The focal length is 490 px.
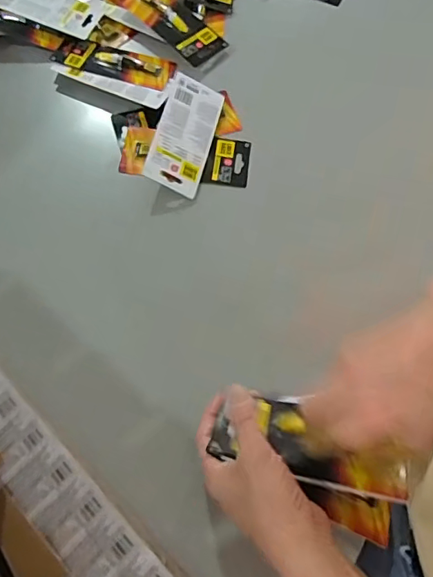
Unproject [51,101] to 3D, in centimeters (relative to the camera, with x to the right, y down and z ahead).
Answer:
(-21.5, -24.4, 61.7)

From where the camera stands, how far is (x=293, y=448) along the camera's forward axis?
1.370 ft

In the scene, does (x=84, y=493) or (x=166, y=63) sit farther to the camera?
(x=166, y=63)

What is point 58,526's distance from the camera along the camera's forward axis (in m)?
0.41

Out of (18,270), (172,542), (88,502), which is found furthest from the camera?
(18,270)

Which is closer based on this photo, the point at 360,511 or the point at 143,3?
the point at 360,511

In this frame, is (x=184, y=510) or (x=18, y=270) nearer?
(x=184, y=510)

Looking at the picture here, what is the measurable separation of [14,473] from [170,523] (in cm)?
15.0

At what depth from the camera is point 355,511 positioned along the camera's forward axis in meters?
0.42

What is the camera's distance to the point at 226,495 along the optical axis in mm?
390

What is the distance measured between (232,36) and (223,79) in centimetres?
6.6

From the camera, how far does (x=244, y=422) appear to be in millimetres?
399

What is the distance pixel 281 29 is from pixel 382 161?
0.776ft

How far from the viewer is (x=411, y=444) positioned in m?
0.36

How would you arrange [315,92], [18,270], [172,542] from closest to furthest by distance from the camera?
[172,542] → [18,270] → [315,92]

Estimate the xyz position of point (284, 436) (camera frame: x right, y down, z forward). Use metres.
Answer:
(0.057, 0.123, 0.428)

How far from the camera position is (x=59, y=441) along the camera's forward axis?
0.43m

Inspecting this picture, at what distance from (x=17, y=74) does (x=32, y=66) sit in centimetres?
2.3

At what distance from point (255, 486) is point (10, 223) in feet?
1.45

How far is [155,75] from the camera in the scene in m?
0.62

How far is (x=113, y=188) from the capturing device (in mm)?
623

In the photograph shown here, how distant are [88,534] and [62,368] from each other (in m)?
0.15

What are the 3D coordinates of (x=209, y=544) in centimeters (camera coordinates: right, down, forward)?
(-0.7, 23.2, 47.1)
